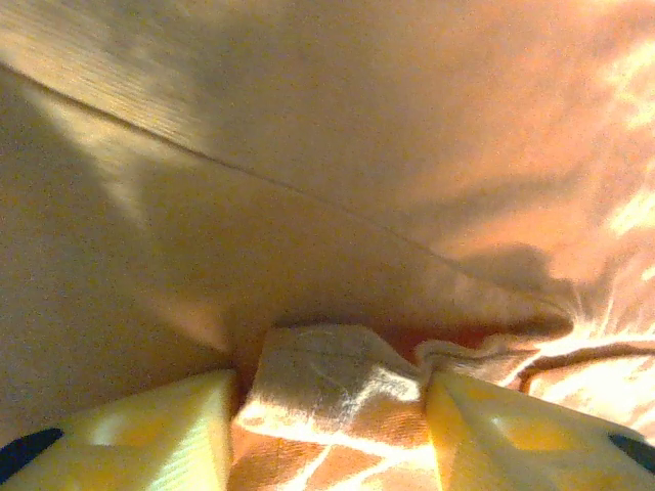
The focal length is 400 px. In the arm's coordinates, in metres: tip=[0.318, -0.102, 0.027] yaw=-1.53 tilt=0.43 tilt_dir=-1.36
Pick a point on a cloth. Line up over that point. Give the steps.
Cloth: pixel (228, 171)
Where the gripper would land: (332, 391)
Error right in the picture: about -0.017 m
Error up in the picture: about 0.051 m
Picture right, in the arm's axes = (cos(yaw), sin(yaw)) = (cos(-1.53), sin(-1.53)) = (0.041, -0.999)
Picture up, in the arm's axes = (-sin(yaw), cos(yaw)) = (0.999, 0.041)
Move = error right * picture right + error up * picture up = -0.017 * (0.041, -0.999) + 0.051 * (0.999, 0.041) = (0.050, 0.019) m
Goal = tip + move = (0.318, -0.102) + (0.050, 0.019) = (0.368, -0.083) m
Distance to move = sqrt(0.050^2 + 0.019^2) = 0.053 m
Lined up before the move (within 0.02 m)? 0.053 >= 0.02, so no
